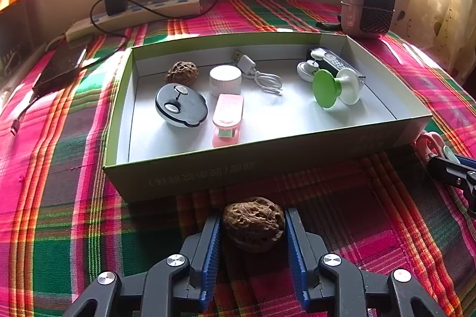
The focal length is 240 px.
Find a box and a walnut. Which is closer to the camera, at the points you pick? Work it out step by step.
Box: at (214, 169), depth ≈ 12.4 cm
Walnut: at (253, 223), depth ≈ 10.2 cm
Compare the depths: 10.2 < 12.4
Closer to the camera: walnut
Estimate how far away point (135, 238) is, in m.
0.12
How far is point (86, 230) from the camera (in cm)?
11.4
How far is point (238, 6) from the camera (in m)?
0.40
